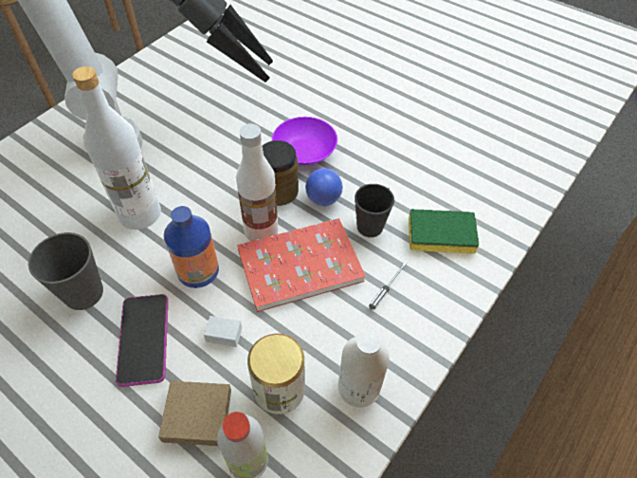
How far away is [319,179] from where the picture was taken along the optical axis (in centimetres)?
93.1

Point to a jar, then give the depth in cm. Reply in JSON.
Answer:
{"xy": [282, 170], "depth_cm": 90.3}

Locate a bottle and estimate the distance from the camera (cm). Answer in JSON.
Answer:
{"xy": [191, 248], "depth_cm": 79.1}

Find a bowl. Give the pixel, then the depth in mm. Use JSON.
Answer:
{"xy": [308, 138], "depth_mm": 1074}

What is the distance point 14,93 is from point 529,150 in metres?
1.94

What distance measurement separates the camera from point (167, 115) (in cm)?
111.5

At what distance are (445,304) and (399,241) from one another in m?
0.14

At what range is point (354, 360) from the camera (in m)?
0.68

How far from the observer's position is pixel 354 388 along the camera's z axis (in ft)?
2.35

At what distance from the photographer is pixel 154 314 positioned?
83.6 cm

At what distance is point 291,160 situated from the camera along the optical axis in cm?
90.3

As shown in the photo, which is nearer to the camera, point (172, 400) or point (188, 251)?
point (172, 400)

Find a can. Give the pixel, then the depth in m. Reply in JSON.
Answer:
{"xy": [277, 373], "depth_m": 0.679}

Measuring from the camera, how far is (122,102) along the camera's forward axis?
1.14 m

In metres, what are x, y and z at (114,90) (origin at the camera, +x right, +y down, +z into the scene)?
(-0.356, -0.258, 0.933)

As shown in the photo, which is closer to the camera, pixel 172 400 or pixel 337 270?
pixel 172 400

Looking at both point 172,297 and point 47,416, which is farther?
point 172,297

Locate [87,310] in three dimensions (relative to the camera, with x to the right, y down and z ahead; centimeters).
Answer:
(-36.6, 11.3, 84.7)

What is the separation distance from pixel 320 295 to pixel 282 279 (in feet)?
0.22

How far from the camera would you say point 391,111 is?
1131 mm

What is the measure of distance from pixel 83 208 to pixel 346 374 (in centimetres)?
58.0
